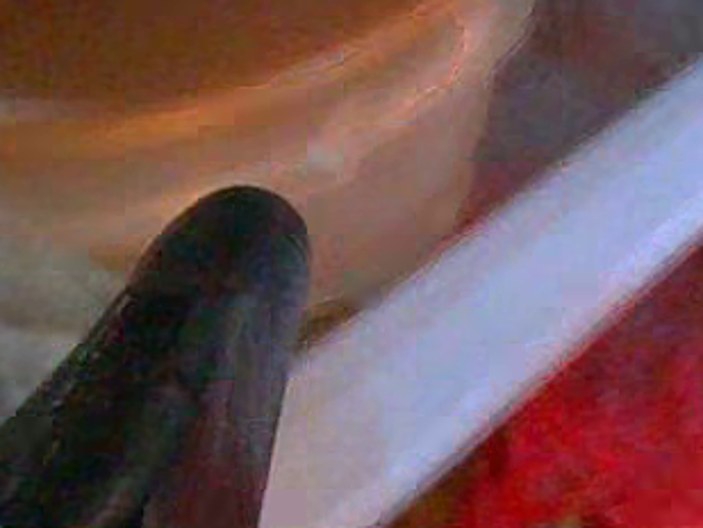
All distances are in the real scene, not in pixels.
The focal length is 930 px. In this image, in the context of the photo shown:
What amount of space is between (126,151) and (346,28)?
4.2cm

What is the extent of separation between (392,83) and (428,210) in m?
0.04

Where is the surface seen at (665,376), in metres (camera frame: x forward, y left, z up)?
(0.307, -0.106, -0.039)

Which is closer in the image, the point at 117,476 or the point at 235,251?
the point at 117,476

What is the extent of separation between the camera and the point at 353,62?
0.15 meters

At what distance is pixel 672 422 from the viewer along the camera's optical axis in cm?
30.4

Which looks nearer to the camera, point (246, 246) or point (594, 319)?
point (246, 246)

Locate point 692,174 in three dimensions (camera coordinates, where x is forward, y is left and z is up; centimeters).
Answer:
(19.5, -7.5, 1.9)

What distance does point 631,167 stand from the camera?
0.20 metres

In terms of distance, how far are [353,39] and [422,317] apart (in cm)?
5.5

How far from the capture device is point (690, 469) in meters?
0.30

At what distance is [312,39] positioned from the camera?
0.522 feet

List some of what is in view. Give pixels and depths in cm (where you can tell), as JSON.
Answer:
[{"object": "white shelf rail", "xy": [672, 201], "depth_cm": 19.0}, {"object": "orange-lidded tub", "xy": [196, 62]}]

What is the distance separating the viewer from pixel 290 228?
100 millimetres

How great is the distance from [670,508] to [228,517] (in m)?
0.26

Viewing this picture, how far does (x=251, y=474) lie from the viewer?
0.278 ft

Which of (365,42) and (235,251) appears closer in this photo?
(235,251)

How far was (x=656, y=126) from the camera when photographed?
0.21 m
